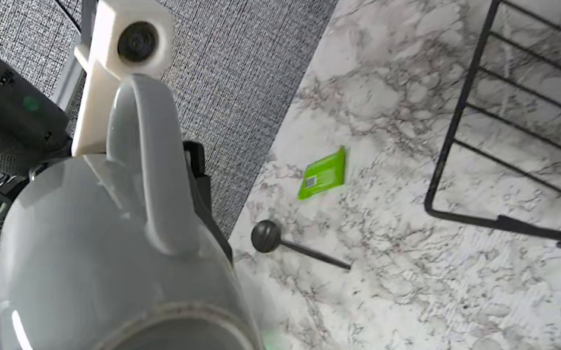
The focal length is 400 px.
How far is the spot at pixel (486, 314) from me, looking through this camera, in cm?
about 36.7 centimetres
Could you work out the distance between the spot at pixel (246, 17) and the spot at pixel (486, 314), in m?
about 0.613 metres
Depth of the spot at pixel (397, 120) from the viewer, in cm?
about 53.3 centimetres
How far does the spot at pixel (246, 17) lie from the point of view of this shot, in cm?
about 77.8 centimetres
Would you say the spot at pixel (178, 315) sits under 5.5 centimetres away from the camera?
no
